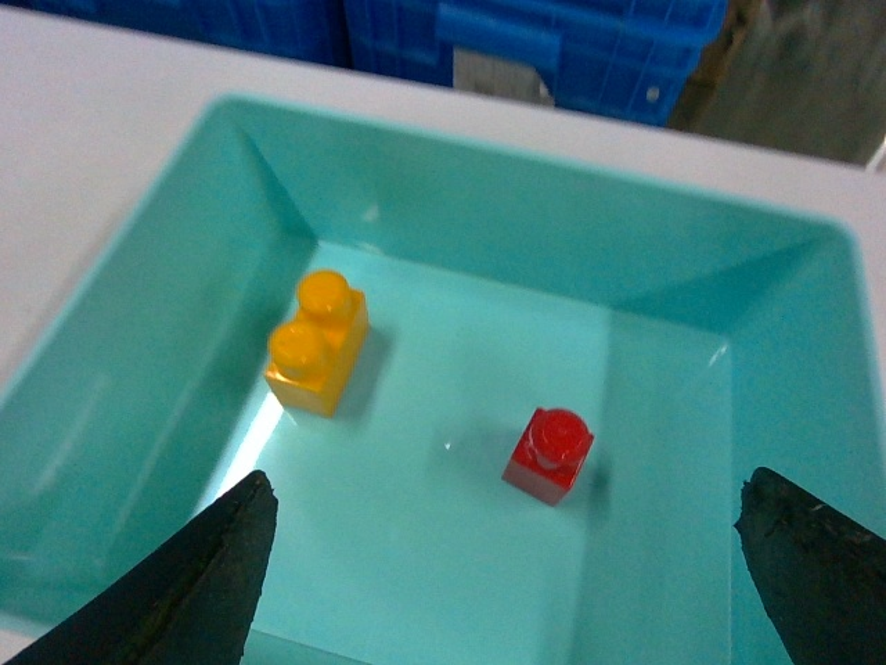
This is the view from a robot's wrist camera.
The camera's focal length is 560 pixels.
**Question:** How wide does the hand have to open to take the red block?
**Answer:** 31 mm.

